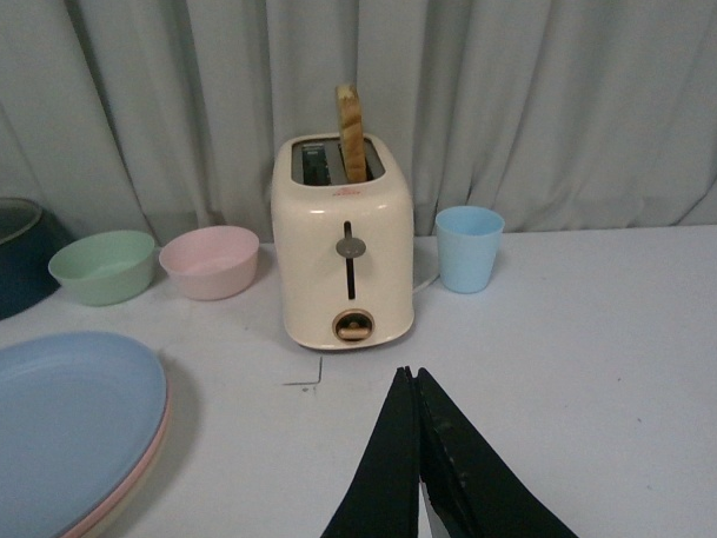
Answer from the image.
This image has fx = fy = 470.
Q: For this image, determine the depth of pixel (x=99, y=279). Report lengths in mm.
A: About 529 millimeters.
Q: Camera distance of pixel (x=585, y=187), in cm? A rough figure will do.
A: About 63 centimeters.
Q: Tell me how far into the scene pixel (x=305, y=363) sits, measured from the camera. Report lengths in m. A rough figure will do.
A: About 0.46 meters.
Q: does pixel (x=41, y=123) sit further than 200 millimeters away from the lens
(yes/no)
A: Yes.
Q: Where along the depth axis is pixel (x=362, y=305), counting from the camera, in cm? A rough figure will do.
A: About 43 centimeters.
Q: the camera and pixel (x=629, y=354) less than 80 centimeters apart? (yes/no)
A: Yes.
